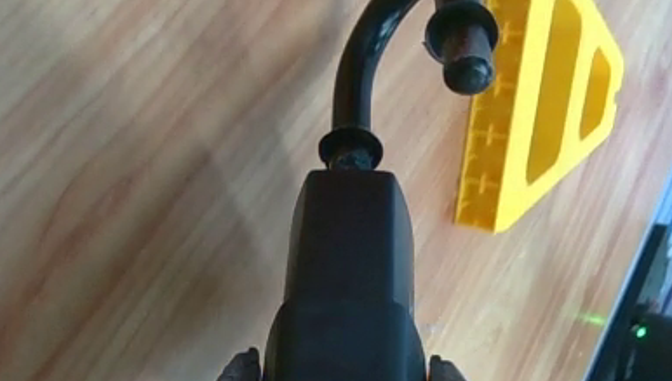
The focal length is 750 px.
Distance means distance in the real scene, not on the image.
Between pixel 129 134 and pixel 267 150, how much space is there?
0.039m

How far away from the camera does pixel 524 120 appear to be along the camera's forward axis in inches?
9.98

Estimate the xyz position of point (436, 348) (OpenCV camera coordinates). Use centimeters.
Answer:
(3.6, 5.7, 26.7)

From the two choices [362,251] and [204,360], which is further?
[204,360]

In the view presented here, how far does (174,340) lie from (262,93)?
0.055 metres

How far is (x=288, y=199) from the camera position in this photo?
177 mm

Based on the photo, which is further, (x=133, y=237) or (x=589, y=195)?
(x=589, y=195)

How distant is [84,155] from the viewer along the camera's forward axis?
0.421ft

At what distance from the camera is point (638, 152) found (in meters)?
0.468

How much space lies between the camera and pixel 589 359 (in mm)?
478

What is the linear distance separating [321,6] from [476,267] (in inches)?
5.50

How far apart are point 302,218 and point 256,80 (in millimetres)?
41

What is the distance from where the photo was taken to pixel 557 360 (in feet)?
1.363

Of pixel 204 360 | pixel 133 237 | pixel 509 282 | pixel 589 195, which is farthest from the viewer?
pixel 589 195

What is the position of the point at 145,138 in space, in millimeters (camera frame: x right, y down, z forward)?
(-34, -9, 139)

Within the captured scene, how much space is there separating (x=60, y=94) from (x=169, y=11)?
0.027 meters

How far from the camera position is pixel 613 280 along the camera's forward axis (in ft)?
1.605

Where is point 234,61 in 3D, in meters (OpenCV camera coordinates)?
(-0.020, -0.025, 0.155)

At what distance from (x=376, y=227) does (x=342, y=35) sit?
0.226ft

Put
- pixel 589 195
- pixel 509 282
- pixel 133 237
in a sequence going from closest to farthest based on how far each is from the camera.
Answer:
pixel 133 237, pixel 509 282, pixel 589 195

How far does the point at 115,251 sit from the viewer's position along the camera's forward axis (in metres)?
0.137

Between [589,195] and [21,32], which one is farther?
[589,195]

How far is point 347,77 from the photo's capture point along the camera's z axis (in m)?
0.158
